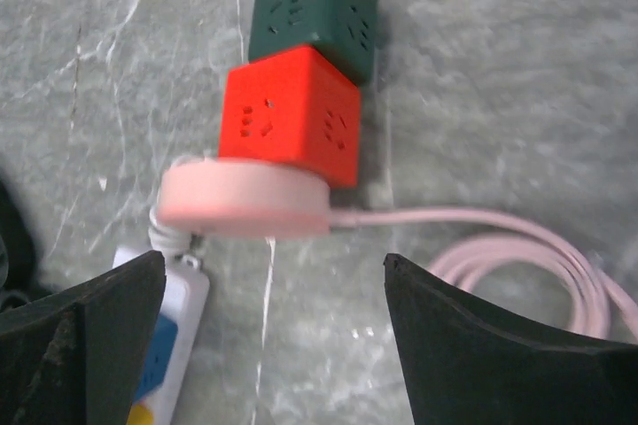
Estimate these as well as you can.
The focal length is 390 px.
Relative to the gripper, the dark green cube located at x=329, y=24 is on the right.
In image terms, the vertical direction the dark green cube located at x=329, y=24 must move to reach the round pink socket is down.
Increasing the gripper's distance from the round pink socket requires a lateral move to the right.
